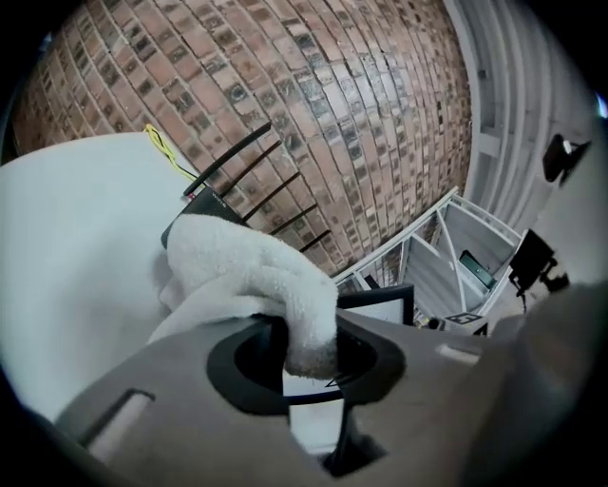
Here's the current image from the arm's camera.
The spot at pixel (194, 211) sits 181 mm from the camera.
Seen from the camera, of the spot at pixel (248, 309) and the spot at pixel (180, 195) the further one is the spot at pixel (180, 195).
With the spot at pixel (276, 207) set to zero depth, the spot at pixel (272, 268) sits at -392 mm.
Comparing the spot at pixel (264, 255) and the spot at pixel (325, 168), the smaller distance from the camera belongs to the spot at pixel (264, 255).
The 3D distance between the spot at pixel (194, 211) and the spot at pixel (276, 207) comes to 311 mm.
